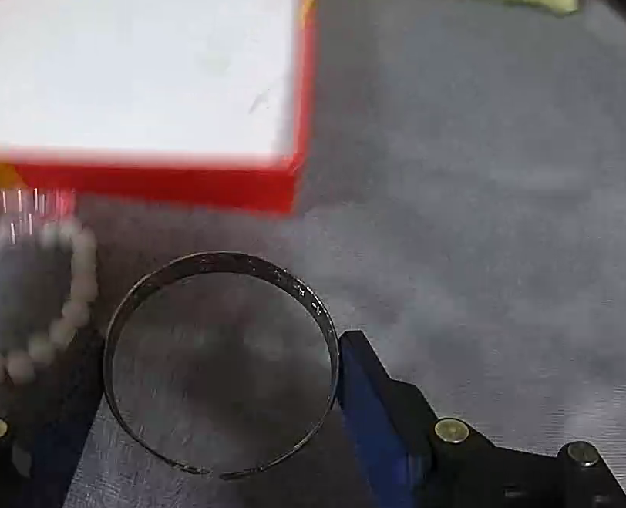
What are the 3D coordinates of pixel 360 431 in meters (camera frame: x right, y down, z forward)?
(0.011, 0.038, 0.097)

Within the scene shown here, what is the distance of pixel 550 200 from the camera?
21.6 centimetres

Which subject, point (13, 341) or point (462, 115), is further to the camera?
point (462, 115)

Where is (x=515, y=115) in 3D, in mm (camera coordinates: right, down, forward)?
(121, -76, 251)

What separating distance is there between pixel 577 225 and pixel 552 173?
0.111 ft

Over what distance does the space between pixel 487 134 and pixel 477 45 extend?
0.10 metres

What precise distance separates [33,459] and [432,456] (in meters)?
0.07

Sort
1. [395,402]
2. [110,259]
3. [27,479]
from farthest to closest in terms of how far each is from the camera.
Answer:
[110,259] → [395,402] → [27,479]

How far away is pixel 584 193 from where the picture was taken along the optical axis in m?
0.22

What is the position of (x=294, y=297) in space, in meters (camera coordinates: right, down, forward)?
(-0.006, 0.015, 0.163)

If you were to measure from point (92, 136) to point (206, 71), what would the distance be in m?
0.07

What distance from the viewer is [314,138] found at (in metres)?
0.21

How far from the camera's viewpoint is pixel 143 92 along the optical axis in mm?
208

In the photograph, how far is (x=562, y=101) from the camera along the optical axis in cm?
27.2

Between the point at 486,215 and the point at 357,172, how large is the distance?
0.204 feet

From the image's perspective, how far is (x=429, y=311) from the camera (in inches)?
6.72

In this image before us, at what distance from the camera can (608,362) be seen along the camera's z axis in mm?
168

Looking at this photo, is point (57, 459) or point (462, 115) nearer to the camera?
point (57, 459)

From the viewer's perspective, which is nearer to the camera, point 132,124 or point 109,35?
point 132,124

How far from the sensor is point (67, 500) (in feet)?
0.37

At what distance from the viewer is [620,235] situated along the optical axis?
0.689 feet

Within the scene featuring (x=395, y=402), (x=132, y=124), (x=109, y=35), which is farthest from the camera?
(x=109, y=35)

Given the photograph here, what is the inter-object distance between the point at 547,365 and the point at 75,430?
160 mm
